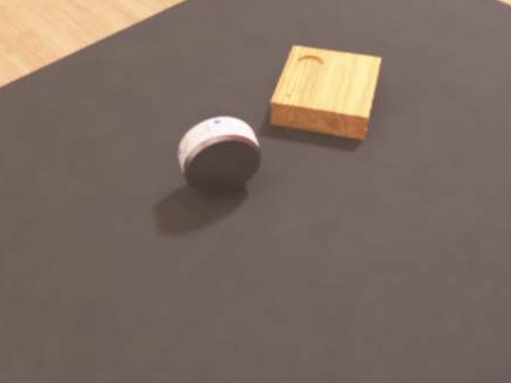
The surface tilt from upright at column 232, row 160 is 0 degrees.
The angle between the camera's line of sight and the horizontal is 48 degrees.
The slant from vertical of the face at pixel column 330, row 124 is 0 degrees.
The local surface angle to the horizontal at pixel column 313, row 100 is 0 degrees.
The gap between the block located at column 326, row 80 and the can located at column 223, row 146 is 3 in.
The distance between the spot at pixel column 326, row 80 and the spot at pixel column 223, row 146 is 8 in.
